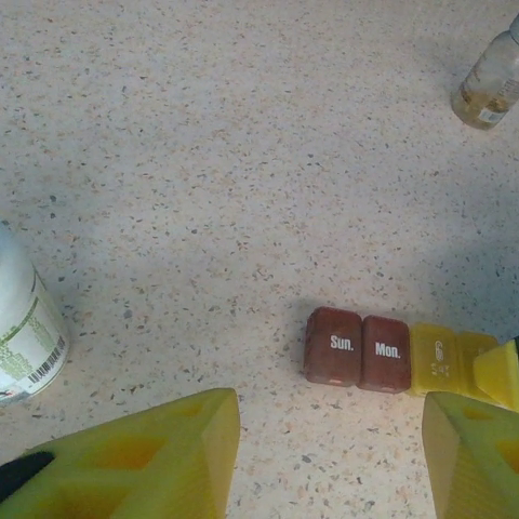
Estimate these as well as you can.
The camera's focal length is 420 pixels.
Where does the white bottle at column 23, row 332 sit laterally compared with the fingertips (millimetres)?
110mm left

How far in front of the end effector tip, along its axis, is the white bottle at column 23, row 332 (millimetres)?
51mm

